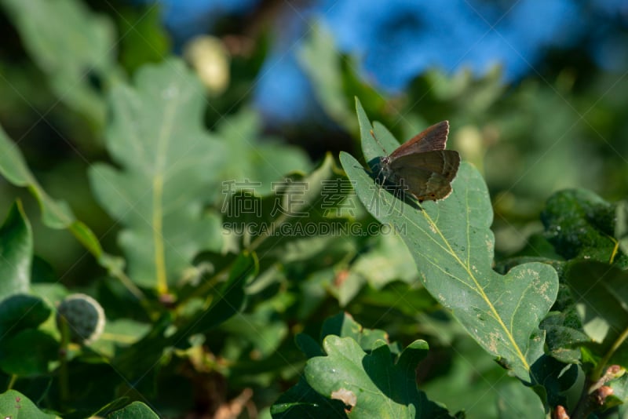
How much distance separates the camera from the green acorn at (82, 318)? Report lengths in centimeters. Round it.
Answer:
30
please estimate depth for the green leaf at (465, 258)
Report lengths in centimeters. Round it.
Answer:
27
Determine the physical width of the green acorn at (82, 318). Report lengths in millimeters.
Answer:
14
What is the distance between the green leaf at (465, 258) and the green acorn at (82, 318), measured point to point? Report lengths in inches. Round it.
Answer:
5
